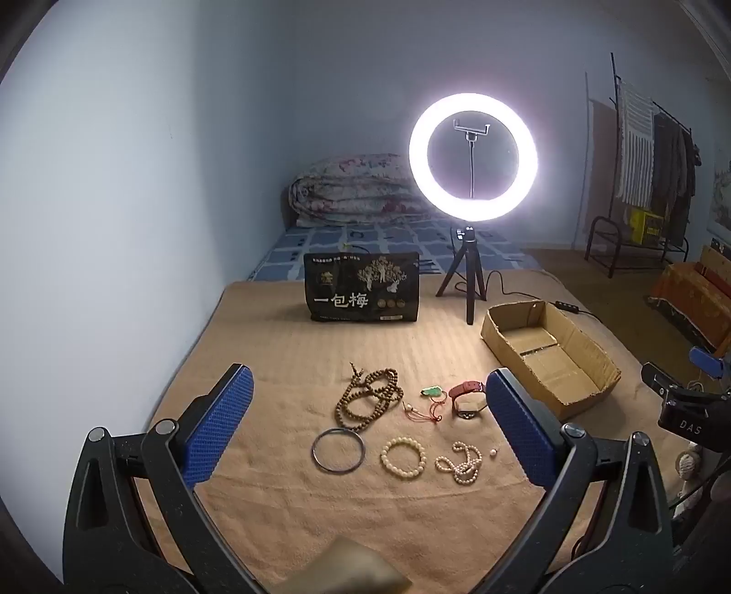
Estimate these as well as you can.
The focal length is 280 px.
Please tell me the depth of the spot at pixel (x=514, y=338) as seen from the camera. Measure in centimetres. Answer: approx. 50.4 centimetres
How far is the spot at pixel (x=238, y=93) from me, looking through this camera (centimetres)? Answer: approx. 66.1 centimetres
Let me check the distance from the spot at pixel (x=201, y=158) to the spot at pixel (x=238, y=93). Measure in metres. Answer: approx. 0.326 metres
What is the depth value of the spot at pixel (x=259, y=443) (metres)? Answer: approx. 0.331 metres
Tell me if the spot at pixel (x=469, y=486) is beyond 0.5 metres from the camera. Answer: no
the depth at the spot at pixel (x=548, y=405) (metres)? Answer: approx. 0.310 metres
